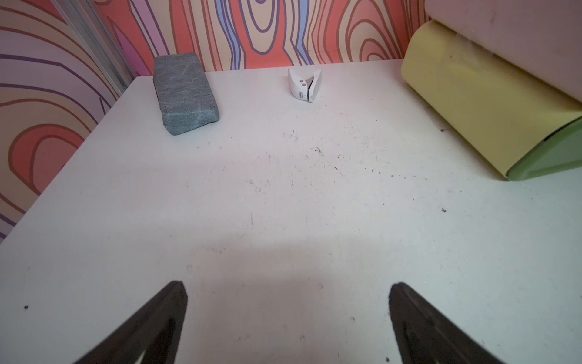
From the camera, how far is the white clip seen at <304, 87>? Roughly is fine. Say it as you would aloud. twenty-nine centimetres
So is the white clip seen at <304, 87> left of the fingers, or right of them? right
